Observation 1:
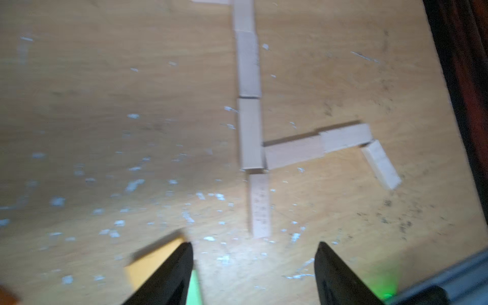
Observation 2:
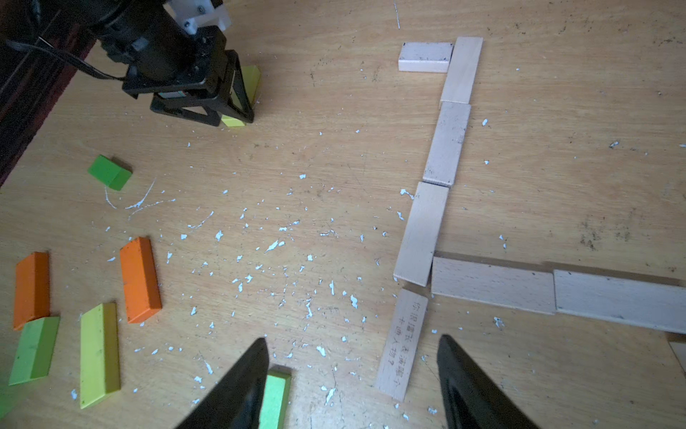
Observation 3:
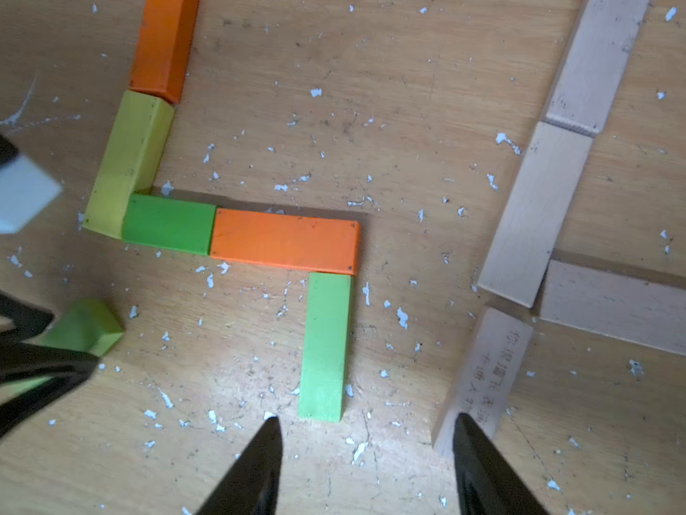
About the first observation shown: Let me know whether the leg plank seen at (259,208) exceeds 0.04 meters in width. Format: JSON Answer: {"result": false}
